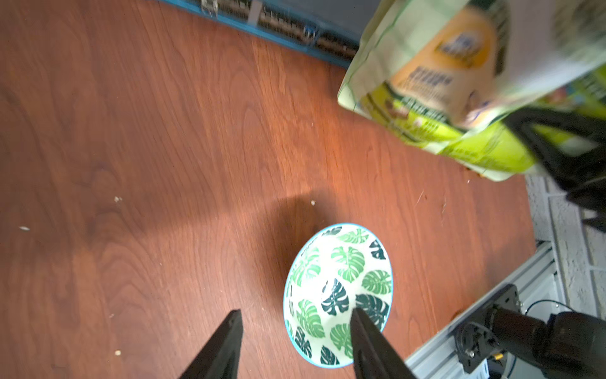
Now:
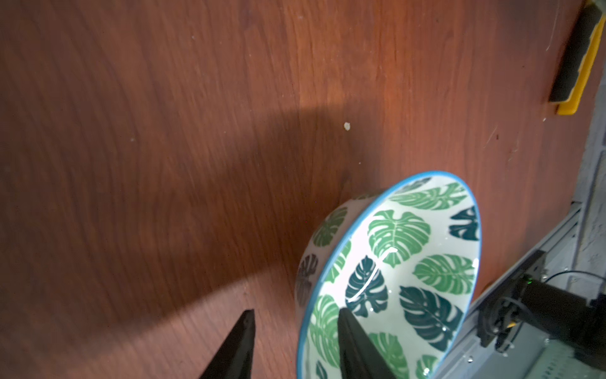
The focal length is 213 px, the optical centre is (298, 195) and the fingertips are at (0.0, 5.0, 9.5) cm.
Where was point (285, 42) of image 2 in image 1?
[278, 171]
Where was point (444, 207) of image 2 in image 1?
[363, 241]
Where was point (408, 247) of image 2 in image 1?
[357, 269]
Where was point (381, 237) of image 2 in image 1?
[340, 263]
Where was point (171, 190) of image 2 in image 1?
[229, 239]
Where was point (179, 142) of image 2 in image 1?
[233, 218]
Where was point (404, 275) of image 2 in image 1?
[357, 287]
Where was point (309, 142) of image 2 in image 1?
[292, 212]
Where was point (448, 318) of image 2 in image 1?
[381, 310]
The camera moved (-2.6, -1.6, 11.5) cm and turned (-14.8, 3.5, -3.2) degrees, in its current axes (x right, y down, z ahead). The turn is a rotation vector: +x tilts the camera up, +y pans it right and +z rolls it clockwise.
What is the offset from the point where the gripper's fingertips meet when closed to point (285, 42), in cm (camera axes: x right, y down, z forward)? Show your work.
Same point in image 1: (278, 171)
Lens distortion: small
Without the rotation = (278, 171) rotated by (14.8, -3.5, 3.2) degrees = (266, 110)
Parallax in y = 110 - 42 = 68 px
Pixels from centre = 110 - 195 = -85 px
Depth = (focal length * move down - pixels from centre * move ahead) / parallax = (213 * (-1.6) - (-85) * 11.5) / 68 = (-340.8 - (-977.5)) / 68 = 636.7 / 68 = 9.4 cm
Right of the camera ≈ -0.6 cm
Down from the camera ≈ -6.3 cm
From the fingertips = (right, down, depth) - fingertips = (-0.6, -6.3, 9.4) - (0.0, 5.0, 9.5) = (-0.6, -11.3, -0.1) cm
Between the fingers? no
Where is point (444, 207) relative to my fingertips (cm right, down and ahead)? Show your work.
Same point in image 1: (363, 241)
Lens distortion: small
Without the rotation = (363, 241) rotated by (14.8, -3.5, 3.2) degrees = (347, 188)
Parallax in x = 347 - 444 = -97 px
Pixels from centre = 347 - 298 = 49 px
Depth = (focal length * move right - pixels from centre * move ahead) / parallax = (213 * (-2.6) - 49 * 11.5) / (-97) = (-553.8 - 563.5) / (-97) = -1117.3 / (-97) = 11.5 cm
Right of the camera = (x - centre x) * depth / focal length = (444 - 298) * 11.5 / 213 = 7.9 cm
Down from the camera = (y - centre y) * depth / focal length = (207 - 195) * 11.5 / 213 = 0.6 cm
From the fingertips = (right, down, depth) - fingertips = (7.9, 0.6, 11.5) - (0.0, 5.0, 9.5) = (7.9, -4.4, 2.0) cm
Between the fingers? no
